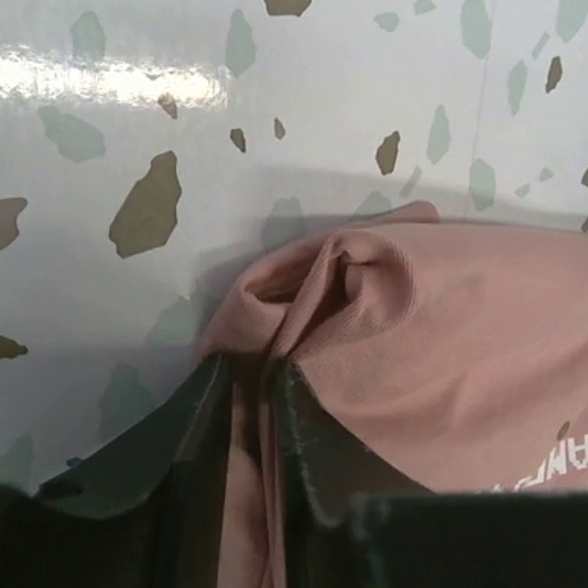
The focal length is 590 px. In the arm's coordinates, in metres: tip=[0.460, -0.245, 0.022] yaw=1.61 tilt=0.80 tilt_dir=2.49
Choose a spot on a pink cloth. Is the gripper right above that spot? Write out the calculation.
Pink cloth: at (499, 357)
Spot straight below the gripper: (252, 368)
Gap right in the picture ≈ 0.086 m
Gap up in the picture ≈ -0.013 m
Picture right, in the arm's axes = (cos(yaw), sin(yaw)) = (cos(1.61), sin(1.61)) = (-0.039, 0.999)
Picture up, in the arm's axes = (-sin(yaw), cos(yaw)) = (-0.999, -0.039)
Move = gap right × picture right + gap up × picture up = 0.086 × (-0.039, 0.999) + (-0.013) × (-0.999, -0.039) = (0.010, 0.086) m
Goal = tip + move = (0.460, -0.245) + (0.010, 0.086) = (0.470, -0.159) m
Length of the move = √(0.010² + 0.086²) = 0.087 m
Lined up (within 0.02 m)? 0.087 ≥ 0.02, so no
